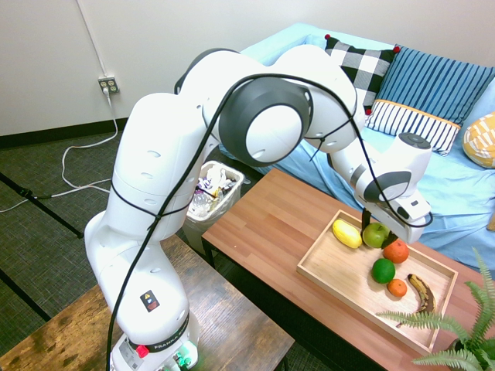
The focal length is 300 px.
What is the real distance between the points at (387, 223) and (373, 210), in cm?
4.9
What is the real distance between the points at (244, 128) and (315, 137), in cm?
18.2
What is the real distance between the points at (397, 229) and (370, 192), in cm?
19.7
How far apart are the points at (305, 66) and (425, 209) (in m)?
0.490
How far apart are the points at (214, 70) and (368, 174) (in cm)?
39.8
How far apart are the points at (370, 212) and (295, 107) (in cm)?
58.9
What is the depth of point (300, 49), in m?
0.412
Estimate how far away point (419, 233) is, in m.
0.715
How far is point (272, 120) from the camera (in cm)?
33.0
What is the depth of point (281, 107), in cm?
33.1
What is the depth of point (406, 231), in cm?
72.9
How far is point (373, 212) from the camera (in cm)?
80.9
